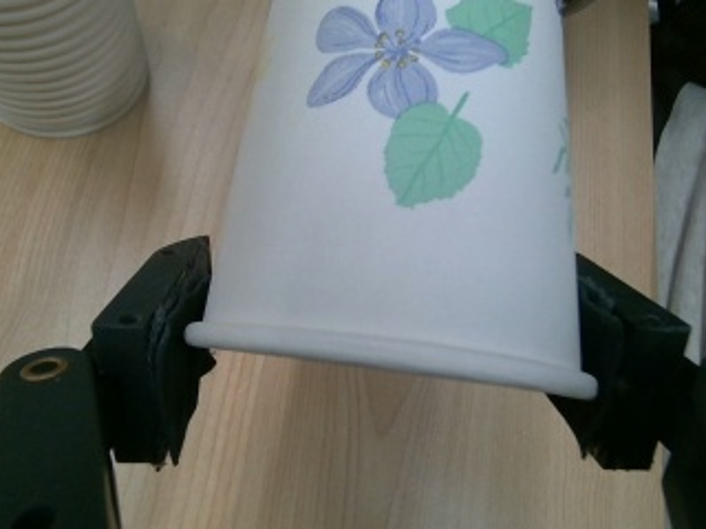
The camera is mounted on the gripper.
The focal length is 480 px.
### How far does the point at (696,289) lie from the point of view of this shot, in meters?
0.235

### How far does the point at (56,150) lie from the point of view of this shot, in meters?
0.187

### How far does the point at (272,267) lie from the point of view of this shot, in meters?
0.068

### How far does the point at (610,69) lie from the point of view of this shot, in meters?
0.274

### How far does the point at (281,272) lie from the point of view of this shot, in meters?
0.067

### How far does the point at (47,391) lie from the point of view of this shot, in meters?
0.059

